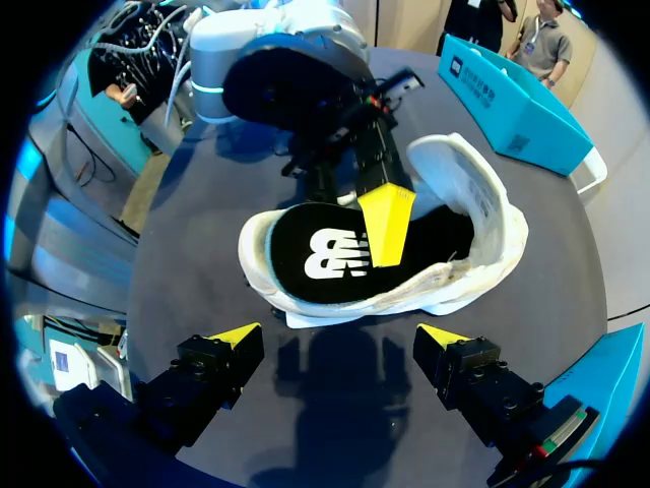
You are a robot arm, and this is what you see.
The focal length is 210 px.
> What's the camera's distance to the spot at (387, 347)?
7.7 inches
> How distant is the spot at (387, 347) from the spot at (185, 392)?
7.4 inches
> Check if the spot at (376, 424) is closer to camera than the spot at (263, 240). Write 1 for yes and 0 for no.
0
> Could you check if the spot at (354, 419) is closer to the camera than 10 inches? Write 1 for yes and 0 for no.
1
> How far into the scene is the spot at (364, 327), counting from the camera?
8.0 inches
> depth check: the spot at (417, 121) vs the spot at (185, 392), which is farther
The spot at (417, 121)
> What's the 3D distance the spot at (376, 424) to the spot at (263, 240)?
8.2 inches
